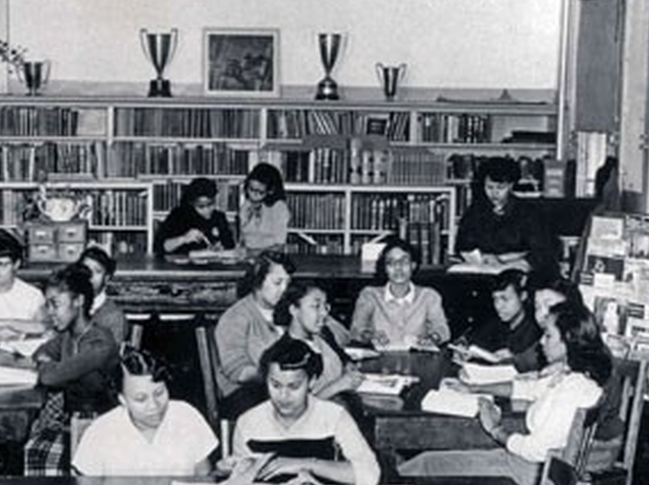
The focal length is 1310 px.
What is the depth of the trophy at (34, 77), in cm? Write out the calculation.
Edge pixels: (34, 60), (34, 94)
Actual span: about 26.8 cm
Span in pixels = 94 - 60 = 34 px
Distance from the camera = focal length * actual span / span in pixels = 1310 * 26.8 / 34 = 1032.6 cm
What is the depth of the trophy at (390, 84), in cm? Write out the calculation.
Edge pixels: (390, 64), (390, 101)
Actual span: about 29.0 cm
Span in pixels = 101 - 64 = 37 px
Distance from the camera = focal length * actual span / span in pixels = 1310 * 29.0 / 37 = 1026.8 cm
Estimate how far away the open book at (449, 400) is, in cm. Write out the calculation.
Edge pixels: (422, 399), (478, 406)
Actual span: about 21.4 cm
Span in pixels = sqrt((478 - 422)^2 + (406 - 399)^2) = 56 px
Distance from the camera = focal length * actual span / span in pixels = 1310 * 21.4 / 56 = 500.6 cm
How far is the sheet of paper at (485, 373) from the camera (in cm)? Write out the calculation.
Edge pixels: (458, 372), (517, 376)
Actual span: about 24.3 cm
Span in pixels = sqrt((517 - 458)^2 + (376 - 372)^2) = 59 px
Distance from the camera = focal length * actual span / span in pixels = 1310 * 24.3 / 59 = 539.5 cm
